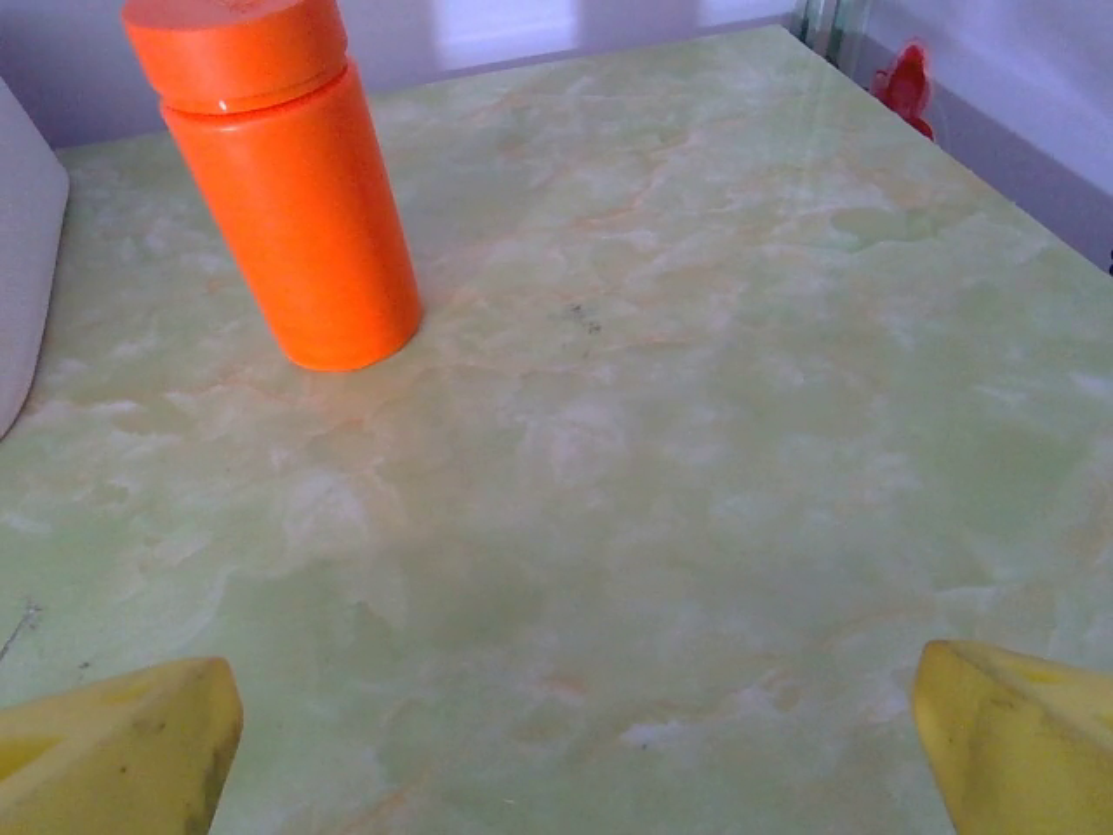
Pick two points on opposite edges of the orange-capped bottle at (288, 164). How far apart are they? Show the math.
True size: about 4.9 cm
Endpoints: (207, 199), (372, 129)
Size in the image = sqrt((372 - 207)^2 + (199 - 129)^2) = 179 px
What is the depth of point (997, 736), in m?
0.077
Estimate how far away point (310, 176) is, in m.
0.180
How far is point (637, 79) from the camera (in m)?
0.374
